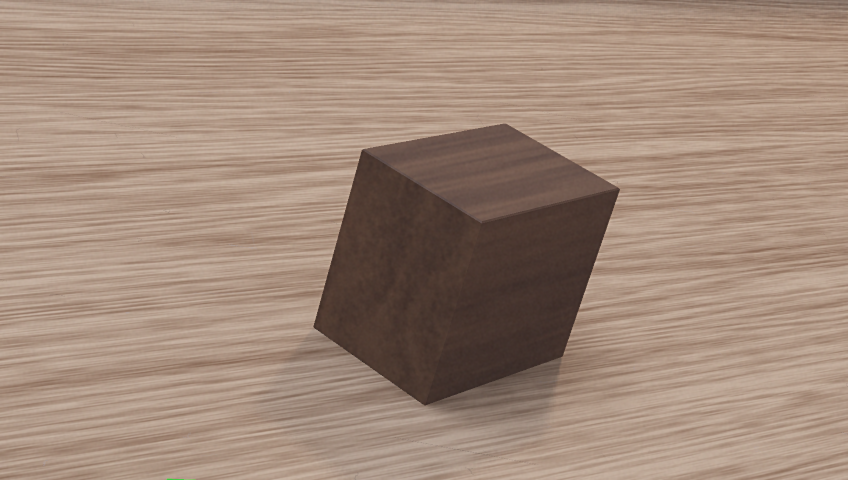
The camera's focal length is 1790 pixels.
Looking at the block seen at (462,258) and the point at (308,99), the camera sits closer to the block seen at (462,258).
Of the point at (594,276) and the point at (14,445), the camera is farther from the point at (594,276).
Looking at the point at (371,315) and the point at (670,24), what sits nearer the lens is the point at (371,315).
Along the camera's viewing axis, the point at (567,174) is 61.7 cm out.
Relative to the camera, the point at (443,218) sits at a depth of 57.1 cm.
